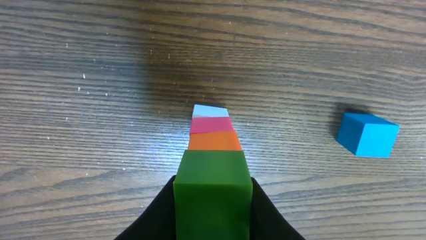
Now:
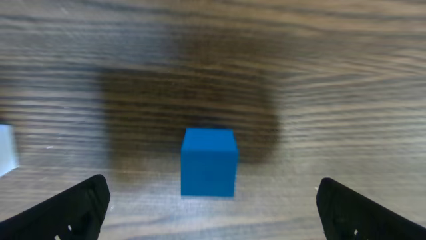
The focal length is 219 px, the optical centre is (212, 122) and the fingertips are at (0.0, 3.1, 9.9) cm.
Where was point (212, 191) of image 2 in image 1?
[377, 152]
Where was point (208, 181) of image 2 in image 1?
[377, 145]
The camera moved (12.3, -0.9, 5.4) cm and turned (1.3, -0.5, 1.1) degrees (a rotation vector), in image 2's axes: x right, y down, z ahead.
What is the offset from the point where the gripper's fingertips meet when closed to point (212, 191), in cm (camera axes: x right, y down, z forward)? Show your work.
In image 1: (377, 152)
Lens distortion: small
With the camera's turn undone = (377, 152) rotated by (-1.3, 0.5, -1.1) degrees = (381, 154)
Parallax in x = 381 − 212 = 169 px
Pixels from centre = 381 − 212 = 169 px
Depth = (focal length × move right − pixels from centre × move ahead) ÷ parallax = (219 × 12.3 − 169 × 5.4) ÷ 169 = (2693.7 − 912.6) ÷ 169 = 1781.1 ÷ 169 = 10.5 cm
Right of the camera = (x − centre x) × depth ÷ focal length = (212 − 212) × 10.5 ÷ 219 = 0.0 cm
Down from the camera = (y − centre y) × depth ÷ focal length = (191 − 122) × 10.5 ÷ 219 = 3.3 cm
From the fingertips = (right, down, depth) − fingertips = (0.0, 3.3, 10.5) − (0.0, 3.1, 9.9) = (0.0, 0.2, 0.6) cm
Between the fingers? yes
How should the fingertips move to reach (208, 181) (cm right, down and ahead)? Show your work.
In image 1: (377, 145)
Lens distortion: small
With the camera's turn undone = (377, 145) rotated by (-1.3, 0.5, -1.1) degrees = (381, 147)
Parallax in x = 381 − 208 = 173 px
Pixels from centre = 381 − 212 = 169 px
Depth = (focal length × move right − pixels from centre × move ahead) ÷ parallax = (219 × 12.3 − 169 × 5.4) ÷ 173 = (2693.7 − 912.6) ÷ 173 = 1781.1 ÷ 173 = 10.3 cm
Right of the camera = (x − centre x) × depth ÷ focal length = (208 − 212) × 10.3 ÷ 219 = -0.2 cm
Down from the camera = (y − centre y) × depth ÷ focal length = (181 − 122) × 10.3 ÷ 219 = 2.8 cm
From the fingertips = (right, down, depth) − fingertips = (-0.2, 2.8, 10.3) − (0.0, 3.1, 9.9) = (-0.2, -0.3, 0.4) cm
Between the fingers? yes
